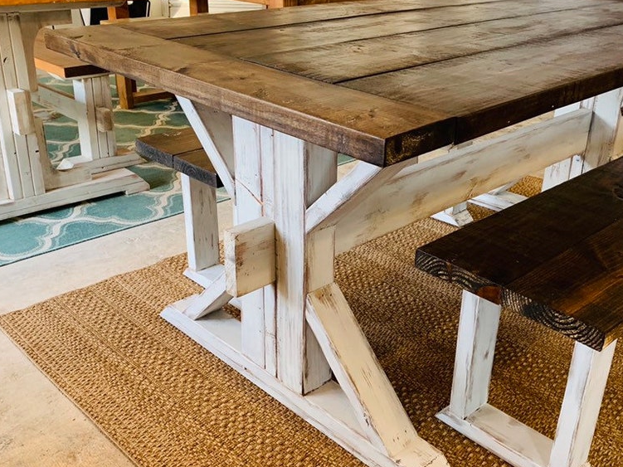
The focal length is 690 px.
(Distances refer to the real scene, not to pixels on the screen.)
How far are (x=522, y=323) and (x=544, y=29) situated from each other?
73 centimetres

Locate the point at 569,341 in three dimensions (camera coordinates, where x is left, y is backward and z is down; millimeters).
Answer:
(-649, -1705, 271)

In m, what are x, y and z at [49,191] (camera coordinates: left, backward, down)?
(0.93, -2.46, -0.15)

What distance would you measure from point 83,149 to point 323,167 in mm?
1737

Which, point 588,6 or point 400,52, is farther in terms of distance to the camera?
point 588,6

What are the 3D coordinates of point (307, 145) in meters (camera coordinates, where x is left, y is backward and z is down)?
(0.01, -1.17, -0.15)

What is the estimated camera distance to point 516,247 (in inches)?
47.8

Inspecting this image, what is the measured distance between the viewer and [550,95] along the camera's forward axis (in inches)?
40.3

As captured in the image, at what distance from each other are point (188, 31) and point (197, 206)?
565 mm

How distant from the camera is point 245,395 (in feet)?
4.91

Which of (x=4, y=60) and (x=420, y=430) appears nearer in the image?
(x=420, y=430)

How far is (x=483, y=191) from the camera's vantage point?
5.64 feet

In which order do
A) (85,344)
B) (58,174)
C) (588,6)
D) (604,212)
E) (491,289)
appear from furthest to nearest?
(58,174)
(588,6)
(85,344)
(604,212)
(491,289)

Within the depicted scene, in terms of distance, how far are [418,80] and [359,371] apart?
549 millimetres

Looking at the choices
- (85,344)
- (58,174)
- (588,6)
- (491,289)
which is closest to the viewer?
(491,289)

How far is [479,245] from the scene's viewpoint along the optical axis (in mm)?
1224

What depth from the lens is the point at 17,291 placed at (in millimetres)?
1918

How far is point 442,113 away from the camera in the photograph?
2.86 feet

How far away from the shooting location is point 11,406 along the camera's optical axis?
1.45 metres

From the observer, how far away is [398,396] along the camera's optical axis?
1.51 m

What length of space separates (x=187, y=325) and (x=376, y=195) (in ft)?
2.04

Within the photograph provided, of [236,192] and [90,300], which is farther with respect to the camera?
[90,300]

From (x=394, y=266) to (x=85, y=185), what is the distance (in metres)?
1.19
